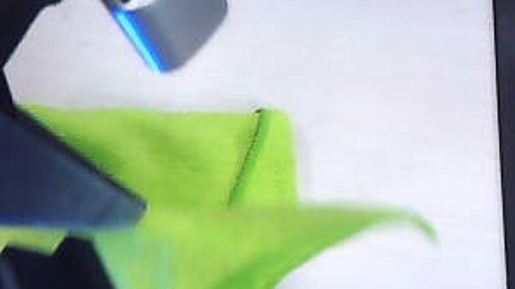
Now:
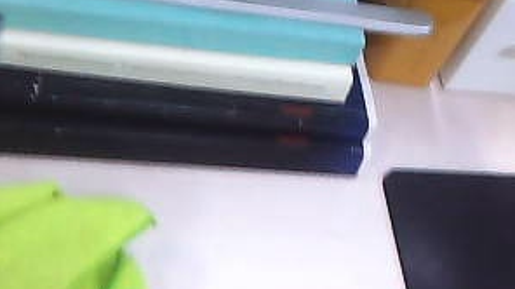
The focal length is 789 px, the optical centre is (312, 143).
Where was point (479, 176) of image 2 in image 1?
out of view
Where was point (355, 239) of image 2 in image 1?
out of view
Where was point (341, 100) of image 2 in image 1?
out of view
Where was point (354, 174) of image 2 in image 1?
out of view
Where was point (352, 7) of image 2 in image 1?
out of view
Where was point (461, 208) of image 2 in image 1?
out of view
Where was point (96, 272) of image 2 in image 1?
out of view
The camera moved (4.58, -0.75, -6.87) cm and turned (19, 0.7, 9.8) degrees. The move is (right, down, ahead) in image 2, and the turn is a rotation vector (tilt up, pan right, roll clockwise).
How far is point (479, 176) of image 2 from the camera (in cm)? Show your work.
Match in image 1: out of view, so can't triangulate
Depth ≈ 63.7 cm
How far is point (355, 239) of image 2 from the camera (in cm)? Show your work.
Match in image 1: out of view, so can't triangulate
Depth ≈ 57.0 cm
